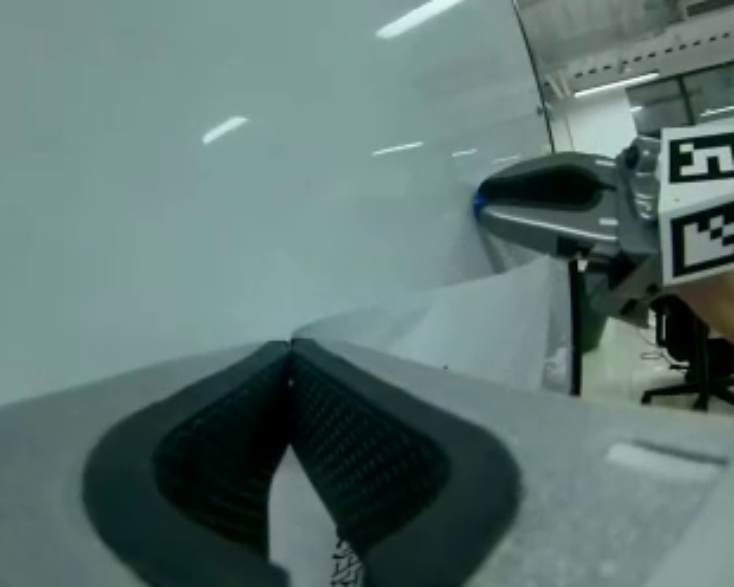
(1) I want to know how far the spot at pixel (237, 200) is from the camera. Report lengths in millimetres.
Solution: About 123 mm
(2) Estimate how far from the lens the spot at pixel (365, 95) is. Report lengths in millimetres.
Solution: About 180 mm
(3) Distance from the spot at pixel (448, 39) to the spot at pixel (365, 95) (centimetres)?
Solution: About 17.7 cm
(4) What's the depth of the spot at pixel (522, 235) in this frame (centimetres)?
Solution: About 26.7 cm
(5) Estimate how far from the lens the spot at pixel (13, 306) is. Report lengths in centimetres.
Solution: About 7.0 cm
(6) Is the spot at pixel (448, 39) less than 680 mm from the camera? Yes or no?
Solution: Yes
